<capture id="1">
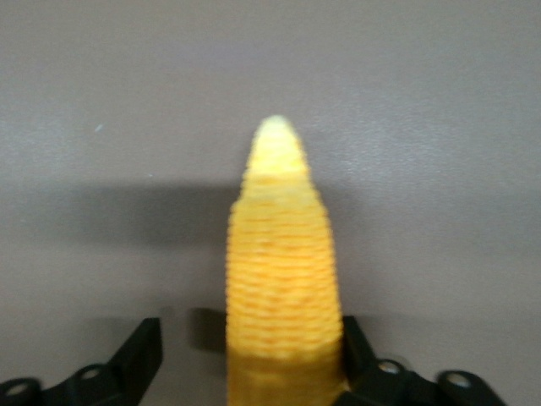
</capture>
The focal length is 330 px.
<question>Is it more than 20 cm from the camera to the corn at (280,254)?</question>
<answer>No</answer>
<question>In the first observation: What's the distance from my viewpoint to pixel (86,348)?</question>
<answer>I'd estimate 16.0 cm.</answer>
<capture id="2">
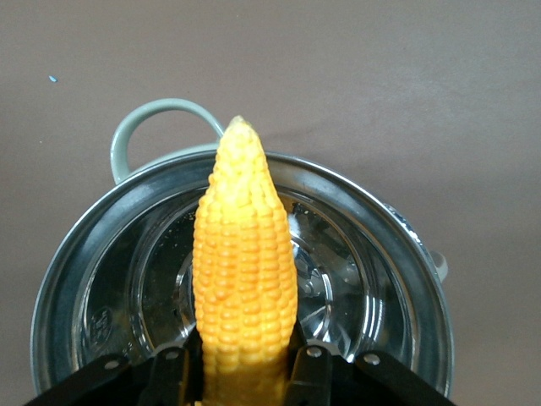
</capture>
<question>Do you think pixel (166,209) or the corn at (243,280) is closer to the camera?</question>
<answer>I'd say the corn at (243,280).</answer>
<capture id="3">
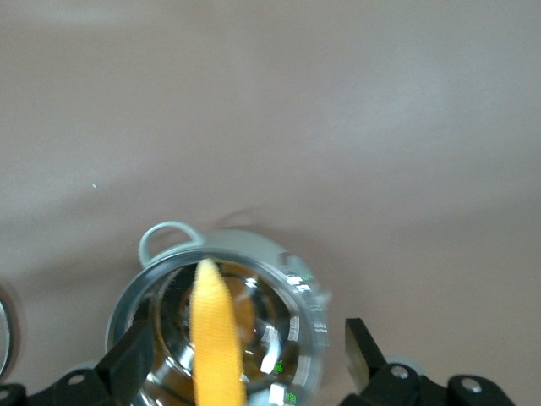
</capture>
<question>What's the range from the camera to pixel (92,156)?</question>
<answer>It's about 47.3 cm away.</answer>
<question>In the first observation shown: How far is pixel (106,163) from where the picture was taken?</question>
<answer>It's 15.1 cm away.</answer>
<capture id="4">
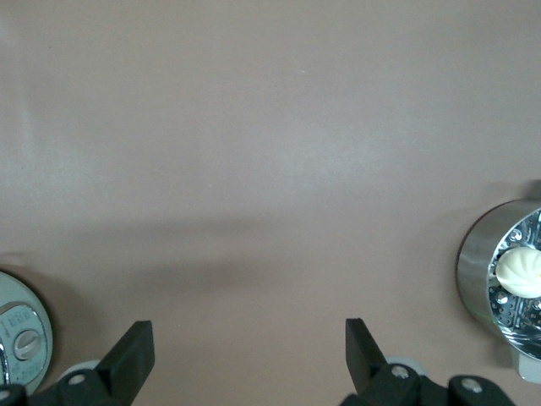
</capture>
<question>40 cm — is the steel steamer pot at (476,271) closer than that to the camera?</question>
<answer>No</answer>
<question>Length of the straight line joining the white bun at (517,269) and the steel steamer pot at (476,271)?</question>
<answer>Roughly 7.8 cm in a straight line.</answer>
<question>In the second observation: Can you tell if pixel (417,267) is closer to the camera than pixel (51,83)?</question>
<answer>Yes</answer>
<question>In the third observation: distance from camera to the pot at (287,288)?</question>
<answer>Somewhere near 34.2 cm.</answer>
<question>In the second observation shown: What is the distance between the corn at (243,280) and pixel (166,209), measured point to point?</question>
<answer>8.5 cm or so.</answer>
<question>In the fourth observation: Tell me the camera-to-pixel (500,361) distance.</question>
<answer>55.1 cm or so.</answer>
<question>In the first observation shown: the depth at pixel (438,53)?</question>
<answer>The depth is 14.0 cm.</answer>
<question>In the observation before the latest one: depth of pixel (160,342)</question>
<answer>Looks like 41.0 cm.</answer>
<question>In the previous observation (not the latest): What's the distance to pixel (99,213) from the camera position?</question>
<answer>I'd say 47.9 cm.</answer>
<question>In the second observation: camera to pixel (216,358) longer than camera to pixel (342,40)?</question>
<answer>No</answer>
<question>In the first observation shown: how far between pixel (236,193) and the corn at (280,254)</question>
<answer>My estimate is 4.3 cm.</answer>
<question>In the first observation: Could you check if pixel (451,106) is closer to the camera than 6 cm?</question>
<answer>No</answer>
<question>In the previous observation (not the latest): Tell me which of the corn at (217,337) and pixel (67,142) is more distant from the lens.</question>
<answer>I'd go with pixel (67,142).</answer>
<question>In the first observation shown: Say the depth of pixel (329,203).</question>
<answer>Roughly 14.8 cm.</answer>
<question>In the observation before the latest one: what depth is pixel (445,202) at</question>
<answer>46.0 cm or so.</answer>
